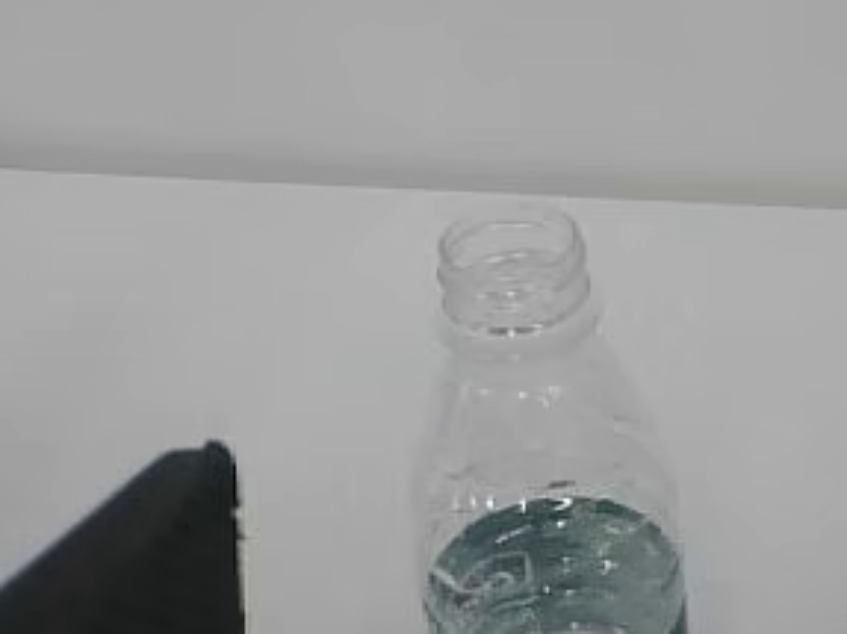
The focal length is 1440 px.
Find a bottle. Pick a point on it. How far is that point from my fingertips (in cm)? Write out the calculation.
Where the fingertips would meet: at (607, 496), depth: about 12.1 cm
Bottle: at (556, 570), depth: about 29.8 cm
Forward = object depth - fingertip depth = 29.8 - 12.1 = 17.7 cm
Right of the fingertips: about -1.2 cm
Down from the fingertips: about 5.3 cm
Distance = sqrt(forward^2 + right^2 + down^2) = sqrt(17.7^2 + (-1.2)^2 + 5.3^2) = 18.5 cm
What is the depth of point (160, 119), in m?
0.671
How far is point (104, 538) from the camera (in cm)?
9.9
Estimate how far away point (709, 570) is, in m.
0.439
